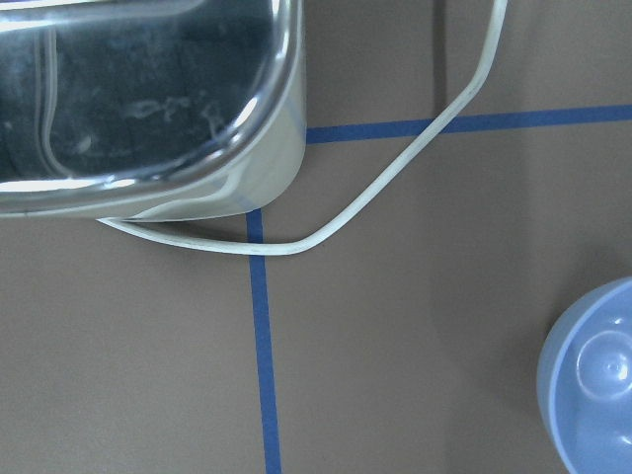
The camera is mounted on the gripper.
[request] Is distance camera to the spot at pixel (340, 391) smaller than 70 cm? Reply YES or NO.
[reply] YES.
[request] What distance separates the spot at pixel (546, 197) from the camera?
[reply] 29.5 cm.
[request] From this vantage point, how far off is the spot at pixel (357, 226)?
[reply] 29.5 cm.
